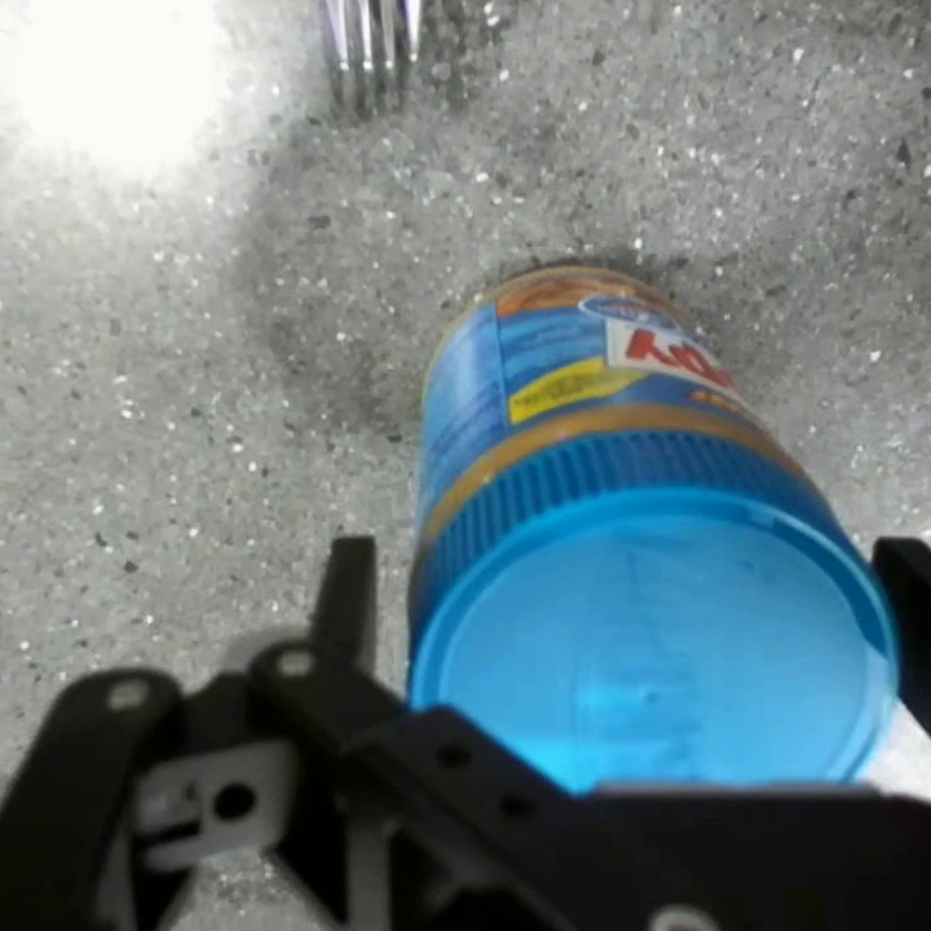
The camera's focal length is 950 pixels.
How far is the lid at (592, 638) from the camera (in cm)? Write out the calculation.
Physical size ≈ 6.8 cm
Endpoints: (418, 646), (891, 627)
Apparent size = √((891 − 418)² + (646 − 627)²) = 473 px
Depth = focal length × physical size ÷ apparent size = 950 × 6.8 ÷ 473 = 13.7 cm
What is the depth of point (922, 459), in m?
0.26
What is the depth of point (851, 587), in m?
0.14
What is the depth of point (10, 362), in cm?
24.8
